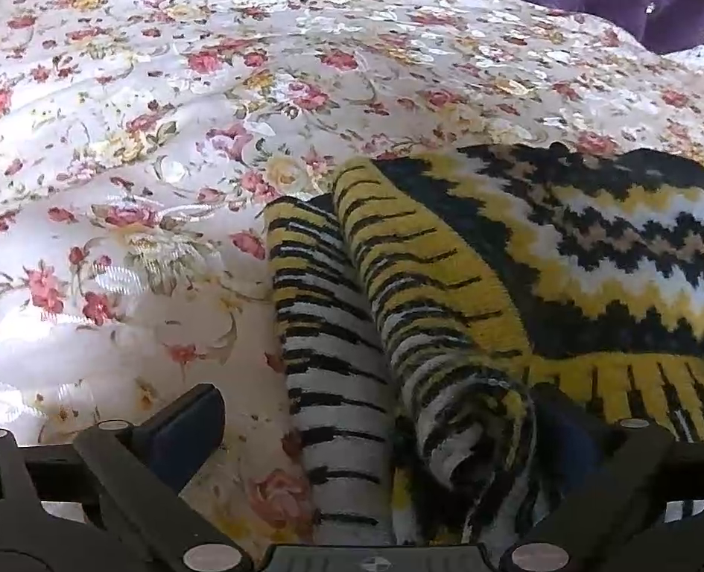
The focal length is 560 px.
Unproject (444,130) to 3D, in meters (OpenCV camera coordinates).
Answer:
(0.051, -0.086, 0.296)

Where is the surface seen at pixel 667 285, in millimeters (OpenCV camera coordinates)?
(112, 1, 175)

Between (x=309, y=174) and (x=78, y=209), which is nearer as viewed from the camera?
(x=78, y=209)

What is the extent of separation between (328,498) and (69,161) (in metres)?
0.21

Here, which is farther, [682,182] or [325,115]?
[325,115]

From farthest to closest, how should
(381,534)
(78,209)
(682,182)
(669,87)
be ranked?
(669,87) > (682,182) > (78,209) > (381,534)

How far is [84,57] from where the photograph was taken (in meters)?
0.30

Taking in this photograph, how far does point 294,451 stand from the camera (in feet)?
0.46

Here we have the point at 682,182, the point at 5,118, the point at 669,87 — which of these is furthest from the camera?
the point at 669,87

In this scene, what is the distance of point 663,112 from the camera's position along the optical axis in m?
0.41

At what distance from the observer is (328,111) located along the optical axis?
0.28 metres

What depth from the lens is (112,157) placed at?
250 millimetres

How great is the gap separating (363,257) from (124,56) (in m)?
0.24

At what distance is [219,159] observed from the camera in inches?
9.23

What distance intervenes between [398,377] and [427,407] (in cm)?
1.4

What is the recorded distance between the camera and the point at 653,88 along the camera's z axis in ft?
1.46

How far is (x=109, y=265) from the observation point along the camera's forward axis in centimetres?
16.3

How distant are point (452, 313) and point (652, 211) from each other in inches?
4.93

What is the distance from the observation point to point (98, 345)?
0.14 meters

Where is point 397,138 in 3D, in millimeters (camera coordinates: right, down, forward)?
(23, -75, 275)

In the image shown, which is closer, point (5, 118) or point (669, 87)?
point (5, 118)

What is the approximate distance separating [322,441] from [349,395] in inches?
0.57

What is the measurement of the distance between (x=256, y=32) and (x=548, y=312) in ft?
0.95
